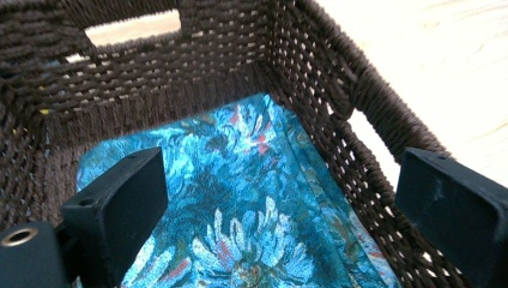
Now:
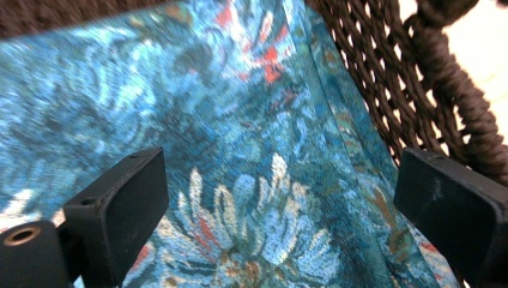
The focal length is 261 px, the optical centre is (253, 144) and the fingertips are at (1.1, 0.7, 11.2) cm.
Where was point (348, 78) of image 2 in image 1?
[313, 149]
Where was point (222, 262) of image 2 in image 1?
[235, 269]
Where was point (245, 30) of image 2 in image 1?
[246, 125]
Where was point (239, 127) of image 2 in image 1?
[244, 181]
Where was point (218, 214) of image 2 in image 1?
[232, 237]
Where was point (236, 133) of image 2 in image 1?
[243, 185]
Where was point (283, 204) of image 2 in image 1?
[273, 227]
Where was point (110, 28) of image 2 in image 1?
[170, 128]
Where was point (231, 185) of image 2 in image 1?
[241, 217]
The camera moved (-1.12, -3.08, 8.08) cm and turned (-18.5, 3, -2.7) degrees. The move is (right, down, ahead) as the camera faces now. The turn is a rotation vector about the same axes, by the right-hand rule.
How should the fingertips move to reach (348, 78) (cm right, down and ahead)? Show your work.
Match in image 1: (313, 149)
Lens distortion: small
Corrected for the turn = (313, 149) rotated by (18.5, -3, 2.7) degrees = (303, 65)
Parallax in x = 303 - 348 = -45 px
Pixels from centre = 303 - 253 = 50 px
Depth = (focal length · move right - pixels from centre · move ahead) / parallax = (261 · (-1.12) - 50 · 8.08) / (-45) = (-292.32 - 404) / (-45) = -696.32 / (-45) = 15.5 cm
Right of the camera = (x - centre x) · depth / focal length = (348 - 253) · 15.5 / 261 = 5.6 cm
Down from the camera = (y - centre y) · depth / focal length = (78 - 144) · 15.5 / 261 = -3.9 cm
From the fingertips = (right, down, depth) - fingertips = (5.6, -3.9, 15.5) - (1.1, 0.7, 11.2) = (4.5, -4.6, 4.3) cm
Is that point where the fingertips would close? no
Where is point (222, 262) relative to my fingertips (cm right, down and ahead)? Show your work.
Match in image 1: (235, 269)
Lens distortion: small
Corrected for the turn = (235, 269) rotated by (18.5, -3, 2.7) degrees = (220, 176)
Parallax in y = 176 - 262 = -86 px
Pixels from centre = 176 - 144 = 32 px
Depth = (focal length · move down - pixels from centre · move ahead) / parallax = (261 · (-3.08) - 32 · 8.08) / (-86) = (-803.88 - 258.56) / (-86) = -1062.44 / (-86) = 12.4 cm
Right of the camera = (x - centre x) · depth / focal length = (222 - 253) · 12.4 / 261 = -1.5 cm
Down from the camera = (y - centre y) · depth / focal length = (262 - 144) · 12.4 / 261 = 5.6 cm
From the fingertips = (right, down, depth) - fingertips = (-1.5, 5.6, 12.4) - (1.1, 0.7, 11.2) = (-2.6, 4.9, 1.2) cm
Is that point where the fingertips would close? no
